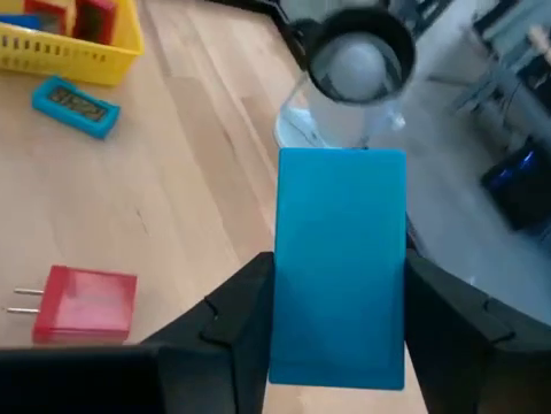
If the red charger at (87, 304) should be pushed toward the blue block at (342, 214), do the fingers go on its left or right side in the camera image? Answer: left
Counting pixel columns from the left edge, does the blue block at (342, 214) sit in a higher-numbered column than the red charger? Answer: yes
